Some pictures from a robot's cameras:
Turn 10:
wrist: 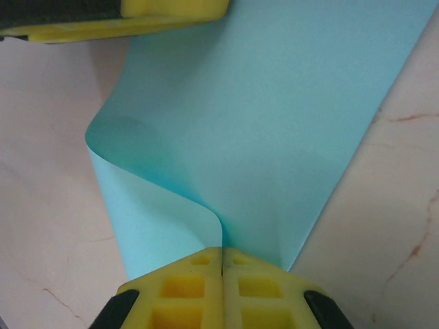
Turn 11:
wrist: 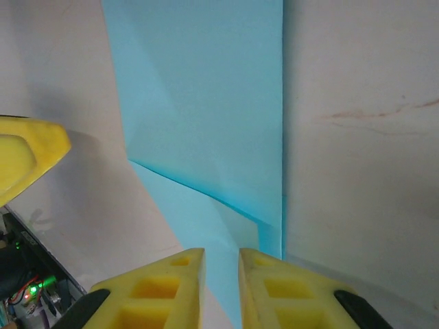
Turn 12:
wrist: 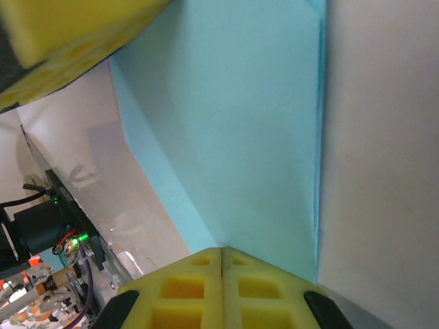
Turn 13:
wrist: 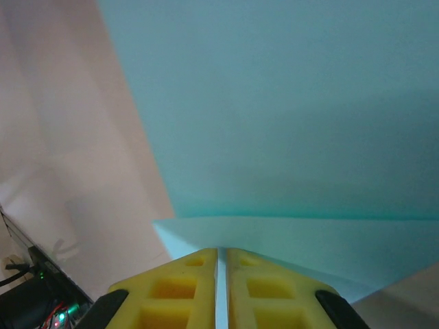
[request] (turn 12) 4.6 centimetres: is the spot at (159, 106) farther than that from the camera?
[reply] Yes.
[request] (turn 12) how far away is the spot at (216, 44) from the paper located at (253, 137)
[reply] It comes to 2.4 centimetres.
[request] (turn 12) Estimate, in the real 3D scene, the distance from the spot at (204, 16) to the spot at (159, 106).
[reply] I'd say 3.9 centimetres.
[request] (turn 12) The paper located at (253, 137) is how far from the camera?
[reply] Looks like 6.7 centimetres.
